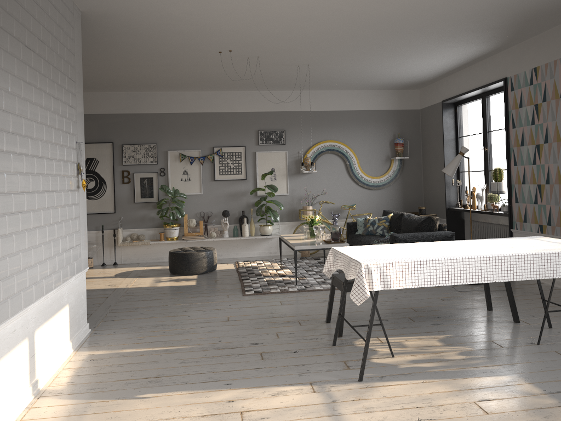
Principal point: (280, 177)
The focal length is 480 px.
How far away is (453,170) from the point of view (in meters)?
6.01

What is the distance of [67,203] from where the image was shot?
394 cm

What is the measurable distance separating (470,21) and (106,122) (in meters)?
6.07

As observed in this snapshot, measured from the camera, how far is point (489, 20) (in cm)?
525

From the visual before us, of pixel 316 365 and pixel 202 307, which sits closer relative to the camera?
pixel 316 365

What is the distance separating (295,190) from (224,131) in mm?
1667

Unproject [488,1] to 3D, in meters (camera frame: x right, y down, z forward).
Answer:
(2.00, -1.69, 4.67)

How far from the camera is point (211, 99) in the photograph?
871 centimetres

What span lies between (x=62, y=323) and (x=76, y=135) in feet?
5.23

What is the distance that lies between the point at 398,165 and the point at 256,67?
360 cm

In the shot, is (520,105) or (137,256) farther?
(137,256)

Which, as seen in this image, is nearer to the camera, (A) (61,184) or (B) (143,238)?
(A) (61,184)

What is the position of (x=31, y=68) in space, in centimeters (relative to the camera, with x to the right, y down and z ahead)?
(-167, -73, 325)

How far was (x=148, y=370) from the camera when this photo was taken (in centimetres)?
350

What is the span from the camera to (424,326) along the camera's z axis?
4.32 meters

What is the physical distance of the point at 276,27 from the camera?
17.2 ft

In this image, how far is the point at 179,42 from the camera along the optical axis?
566 cm

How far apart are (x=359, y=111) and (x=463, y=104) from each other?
1856mm

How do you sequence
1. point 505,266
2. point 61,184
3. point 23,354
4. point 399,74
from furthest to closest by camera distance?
point 399,74
point 61,184
point 505,266
point 23,354

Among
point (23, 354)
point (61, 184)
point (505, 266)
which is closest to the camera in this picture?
point (23, 354)

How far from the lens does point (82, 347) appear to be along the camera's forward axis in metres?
4.05

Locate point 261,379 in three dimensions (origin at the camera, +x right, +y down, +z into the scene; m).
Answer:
(-0.13, 1.36, 3.27)

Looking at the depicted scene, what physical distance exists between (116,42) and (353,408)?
15.1 ft
